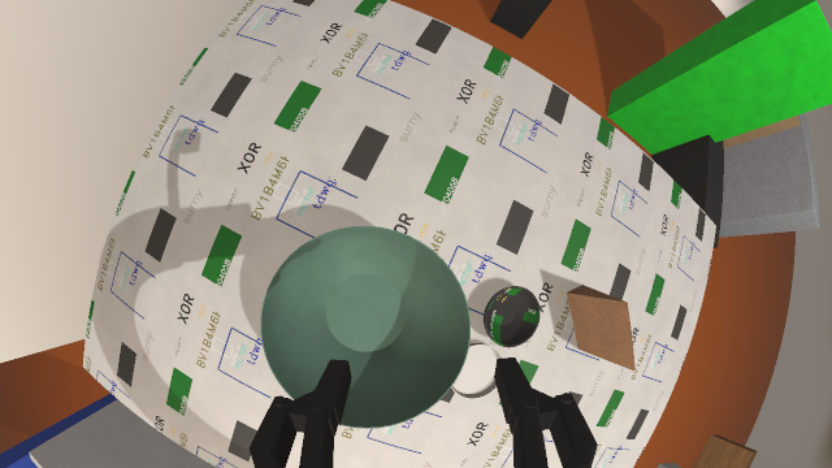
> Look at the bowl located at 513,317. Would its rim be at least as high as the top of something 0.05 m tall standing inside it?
no
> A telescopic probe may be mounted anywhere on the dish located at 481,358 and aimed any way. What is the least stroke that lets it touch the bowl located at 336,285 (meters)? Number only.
0.05
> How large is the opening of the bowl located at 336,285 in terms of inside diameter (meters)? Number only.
0.20
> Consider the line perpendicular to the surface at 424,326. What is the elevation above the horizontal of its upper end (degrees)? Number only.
38
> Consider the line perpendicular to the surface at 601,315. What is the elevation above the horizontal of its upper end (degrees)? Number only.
0
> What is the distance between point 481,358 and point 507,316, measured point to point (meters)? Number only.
0.07
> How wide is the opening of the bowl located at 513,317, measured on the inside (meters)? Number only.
0.08
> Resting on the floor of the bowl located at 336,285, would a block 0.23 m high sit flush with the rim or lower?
no
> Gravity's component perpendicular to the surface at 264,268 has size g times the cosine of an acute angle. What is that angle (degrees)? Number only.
0
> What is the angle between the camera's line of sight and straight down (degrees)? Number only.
10
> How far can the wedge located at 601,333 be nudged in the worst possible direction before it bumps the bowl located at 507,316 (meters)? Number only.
0.07
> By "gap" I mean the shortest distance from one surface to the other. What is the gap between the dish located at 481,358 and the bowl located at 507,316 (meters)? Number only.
0.01
